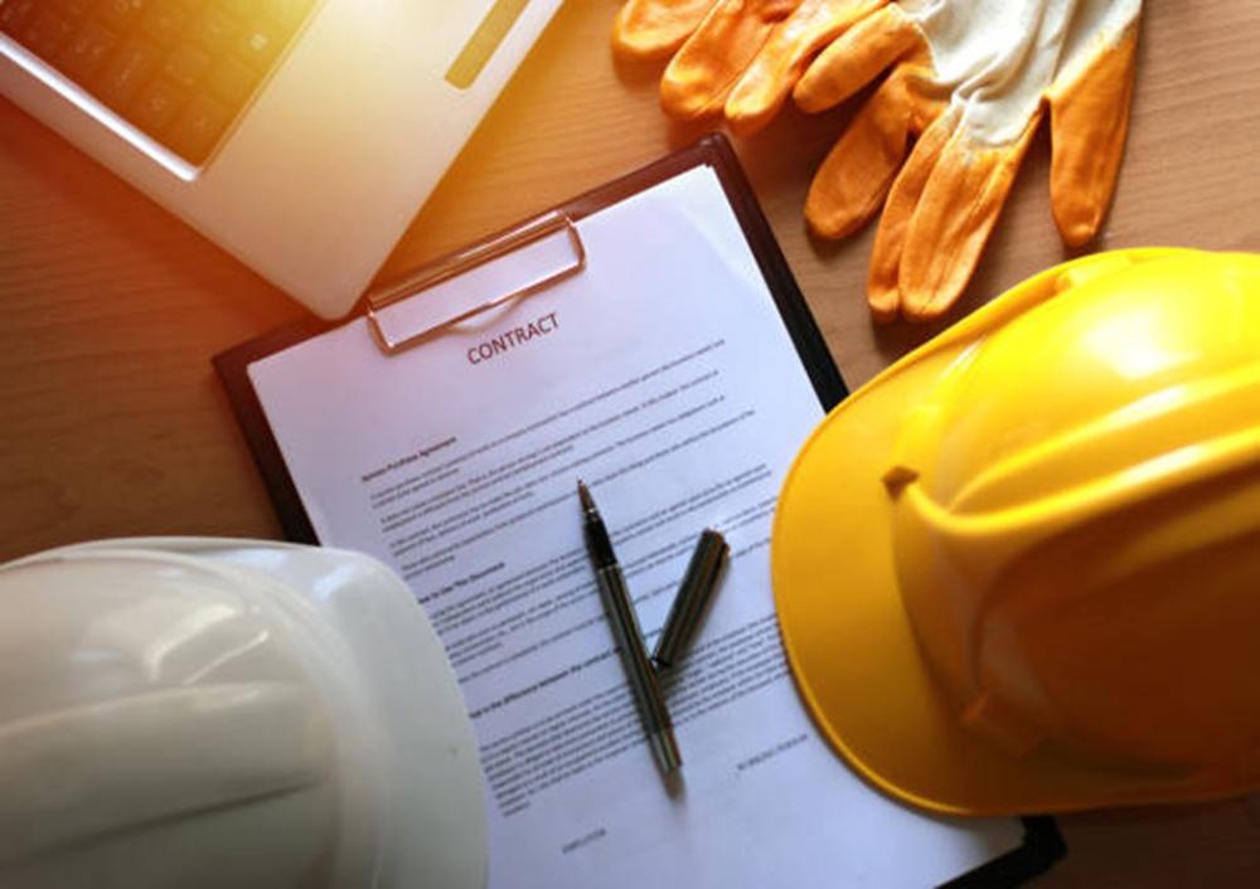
What's the physical length of the black pen seen at (630, 637) (cm)? Round it. Leave out the unit. 12
What's the physical length of the silver pen cap seen at (691, 598) (cm)? Round it. Leave out the unit. 6
What's the overall length of the metal clipboard clip seen at (475, 281) (cm)? Round it. Leave out the unit. 10
Could a parallel gripper set to 3 centimetres close around the silver pen cap seen at (691, 598)? Write 1 for yes and 0 for no. 1
